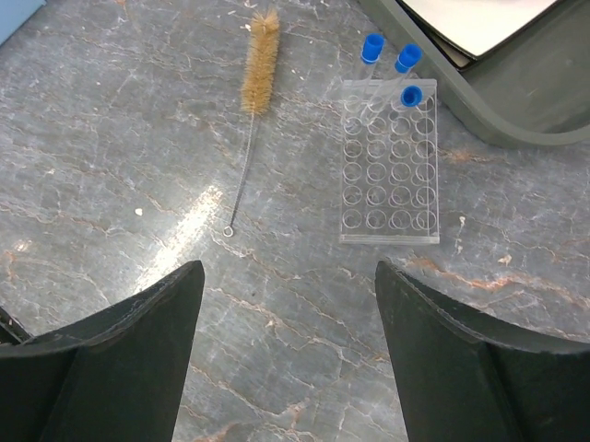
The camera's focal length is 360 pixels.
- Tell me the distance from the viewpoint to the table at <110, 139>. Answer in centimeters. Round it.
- 34 centimetres
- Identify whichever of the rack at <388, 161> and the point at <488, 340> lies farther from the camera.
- the rack at <388, 161>
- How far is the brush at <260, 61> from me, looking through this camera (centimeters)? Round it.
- 32 centimetres
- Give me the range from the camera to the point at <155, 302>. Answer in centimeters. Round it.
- 10 centimetres
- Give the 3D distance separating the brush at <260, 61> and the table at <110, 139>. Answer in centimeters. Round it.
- 16 centimetres
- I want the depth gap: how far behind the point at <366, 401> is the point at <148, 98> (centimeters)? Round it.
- 5 centimetres
